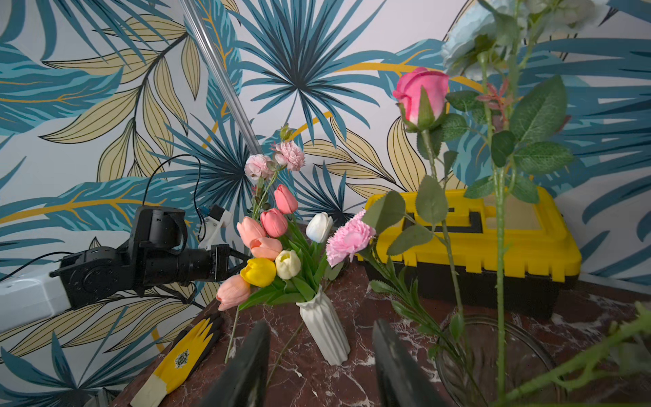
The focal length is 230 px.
What's the sideways correction so the jaws line up with the yellow toolbox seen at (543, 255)? Answer: Centering the tool tip on the yellow toolbox calls for a sideways translation of 13.0 inches to the right.
I need to line up with the pink carnation seen at (351, 238). How far sideways? Answer: To be in line with the pink carnation seen at (351, 238), the fingertips should slide 1.1 inches to the right.
How much further along its pointing direction must the tool tip go to reach the level of the pink carnation seen at (351, 238)? Answer: In the gripper's forward direction, the gap from the tips to the pink carnation seen at (351, 238) measures 4.7 inches.
With 20 inches more along my pointing direction, would I still be short of the yellow toolbox? Answer: no
